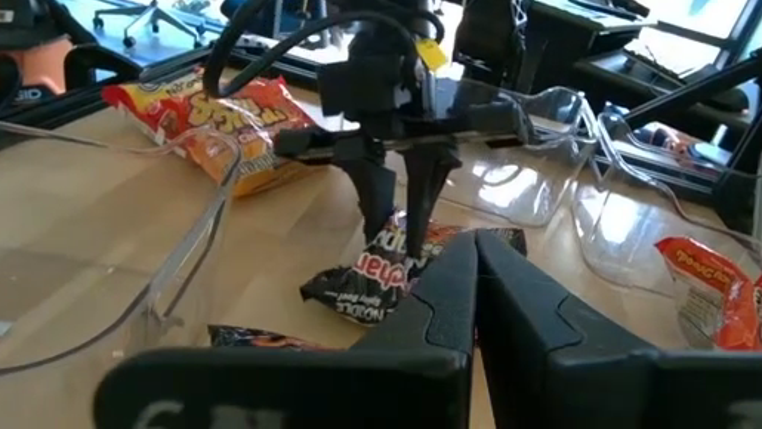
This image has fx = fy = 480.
What is the separation between the fingertips and the dark Maruchan packet at <360, 289>?
[A] 20.9cm
[B] 30.0cm
[C] 14.6cm
A
